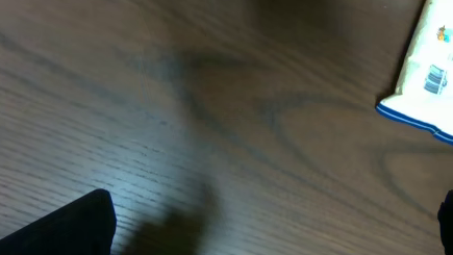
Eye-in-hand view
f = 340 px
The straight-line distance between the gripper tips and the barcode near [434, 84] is 248 millimeters.
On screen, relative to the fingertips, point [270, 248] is lower.
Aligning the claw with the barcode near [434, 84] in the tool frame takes 141 millimeters right and 52 millimeters down.
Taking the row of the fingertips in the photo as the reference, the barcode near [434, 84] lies above it.
